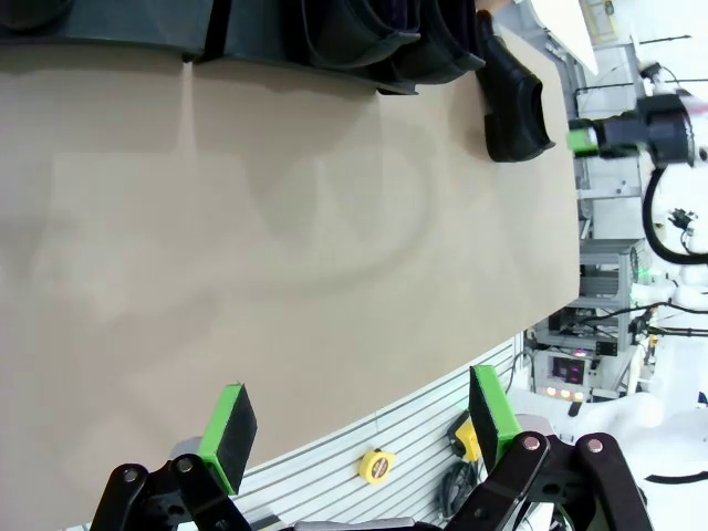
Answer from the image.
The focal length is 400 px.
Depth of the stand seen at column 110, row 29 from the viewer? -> About 19.8 cm.
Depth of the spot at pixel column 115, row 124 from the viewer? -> About 26.3 cm.
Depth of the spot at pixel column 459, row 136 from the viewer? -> About 54.9 cm.
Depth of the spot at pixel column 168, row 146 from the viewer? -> About 29.4 cm.
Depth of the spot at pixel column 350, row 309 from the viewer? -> About 42.7 cm.
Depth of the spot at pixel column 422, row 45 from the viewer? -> About 29.6 cm.
